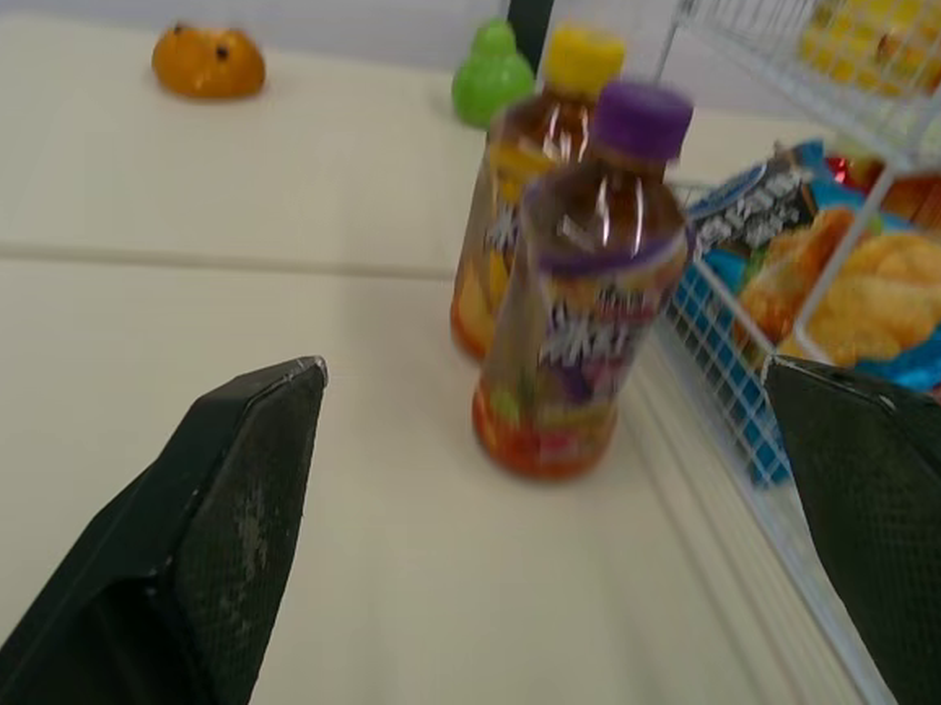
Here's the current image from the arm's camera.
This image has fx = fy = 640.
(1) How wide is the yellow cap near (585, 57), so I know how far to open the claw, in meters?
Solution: 0.028
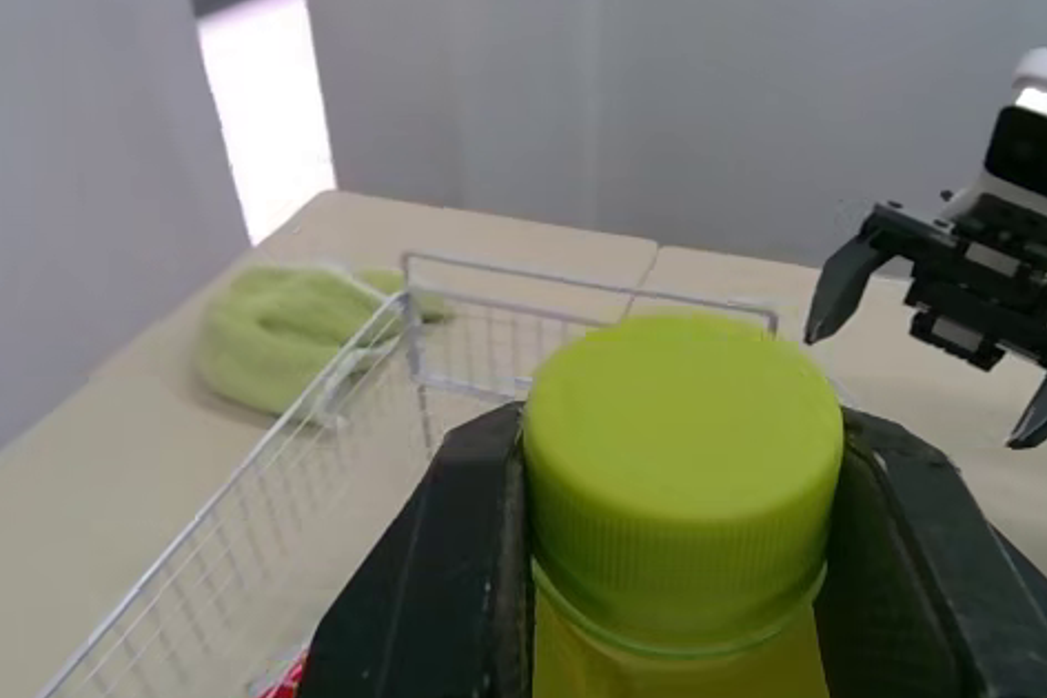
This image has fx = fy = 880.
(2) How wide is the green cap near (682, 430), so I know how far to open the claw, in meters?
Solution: 0.028
